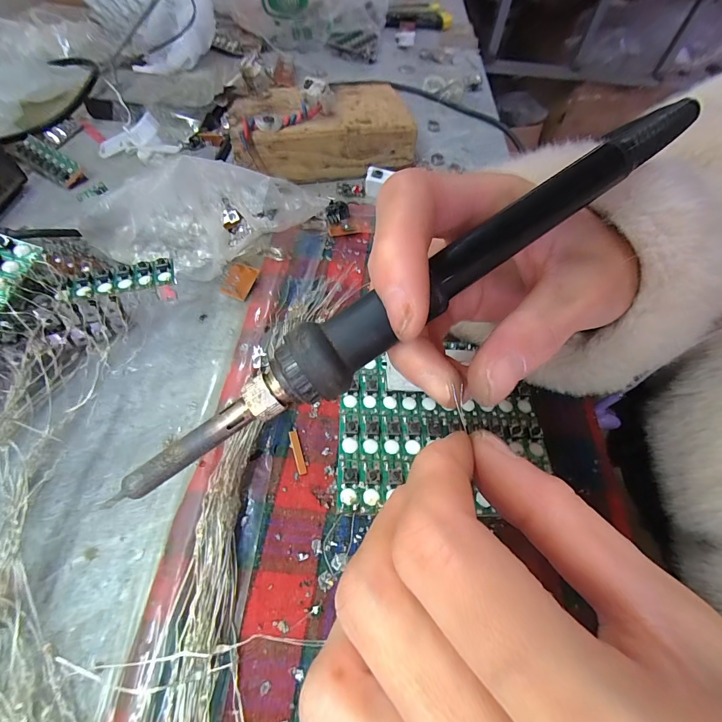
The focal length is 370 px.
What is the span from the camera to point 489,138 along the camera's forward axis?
37.7cm

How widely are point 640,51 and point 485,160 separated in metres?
1.658

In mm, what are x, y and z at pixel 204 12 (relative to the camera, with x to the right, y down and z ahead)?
(-163, -363, 387)

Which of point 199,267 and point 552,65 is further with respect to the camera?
point 552,65

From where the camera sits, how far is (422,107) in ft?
1.312

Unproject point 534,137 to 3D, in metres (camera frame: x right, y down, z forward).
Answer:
(0.692, -0.892, 1.479)

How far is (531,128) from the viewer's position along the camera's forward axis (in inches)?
58.34

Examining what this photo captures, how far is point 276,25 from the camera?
17.13 inches

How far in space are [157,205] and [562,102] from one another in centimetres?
173.7

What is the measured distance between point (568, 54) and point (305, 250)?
165.1cm

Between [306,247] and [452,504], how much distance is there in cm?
22.3

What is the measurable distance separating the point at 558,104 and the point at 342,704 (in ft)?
6.203

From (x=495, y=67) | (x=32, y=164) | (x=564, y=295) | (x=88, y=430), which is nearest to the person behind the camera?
(x=564, y=295)

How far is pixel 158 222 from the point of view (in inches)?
9.89

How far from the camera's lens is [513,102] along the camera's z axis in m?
1.505

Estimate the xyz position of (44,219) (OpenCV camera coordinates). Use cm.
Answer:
(-22.5, -10.1, 26.4)

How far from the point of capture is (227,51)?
44.1 centimetres

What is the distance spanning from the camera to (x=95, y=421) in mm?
182

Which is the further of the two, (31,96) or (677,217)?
(31,96)

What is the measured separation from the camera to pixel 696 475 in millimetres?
159

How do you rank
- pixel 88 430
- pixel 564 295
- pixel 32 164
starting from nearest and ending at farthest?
pixel 564 295 → pixel 88 430 → pixel 32 164

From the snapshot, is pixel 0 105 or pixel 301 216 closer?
pixel 301 216
